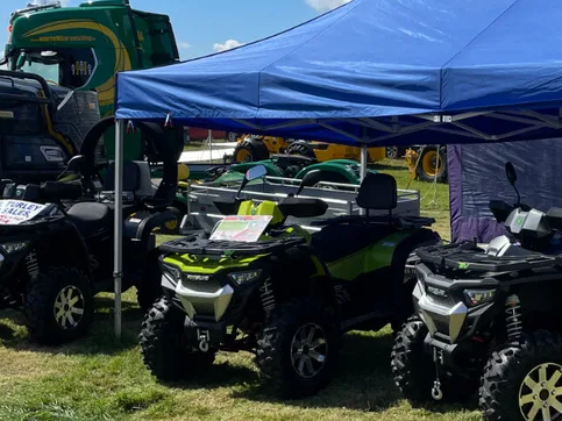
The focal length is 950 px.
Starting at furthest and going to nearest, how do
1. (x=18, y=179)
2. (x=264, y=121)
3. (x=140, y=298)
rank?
(x=18, y=179), (x=140, y=298), (x=264, y=121)

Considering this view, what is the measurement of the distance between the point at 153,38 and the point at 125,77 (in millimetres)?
9902

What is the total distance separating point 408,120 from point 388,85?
7.80ft

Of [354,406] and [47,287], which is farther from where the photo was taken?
[47,287]

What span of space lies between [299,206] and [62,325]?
2.40m

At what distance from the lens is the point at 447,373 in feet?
17.4

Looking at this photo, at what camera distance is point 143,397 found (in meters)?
5.98

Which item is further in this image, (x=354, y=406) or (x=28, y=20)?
(x=28, y=20)

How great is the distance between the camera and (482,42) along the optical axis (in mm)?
5901

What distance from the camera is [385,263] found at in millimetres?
6589

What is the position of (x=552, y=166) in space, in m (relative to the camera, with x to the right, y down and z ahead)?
(2.95, -0.48, 10.03)

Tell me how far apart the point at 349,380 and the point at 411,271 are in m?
1.14

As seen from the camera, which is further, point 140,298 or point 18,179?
point 18,179

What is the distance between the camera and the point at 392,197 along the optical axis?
22.6 feet

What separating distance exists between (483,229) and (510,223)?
5.07 meters

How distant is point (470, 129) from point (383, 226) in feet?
7.92

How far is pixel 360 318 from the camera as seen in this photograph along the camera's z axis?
6.40 m

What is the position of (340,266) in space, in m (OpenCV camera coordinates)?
(0.41, 0.38, 6.43)

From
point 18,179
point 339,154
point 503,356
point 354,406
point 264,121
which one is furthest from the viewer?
point 339,154

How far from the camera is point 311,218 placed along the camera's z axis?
6900 millimetres

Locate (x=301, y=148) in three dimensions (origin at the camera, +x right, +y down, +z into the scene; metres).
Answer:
(0.52, -1.44, 22.19)

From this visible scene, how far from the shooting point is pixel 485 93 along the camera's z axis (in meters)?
5.43

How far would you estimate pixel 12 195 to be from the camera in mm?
8355
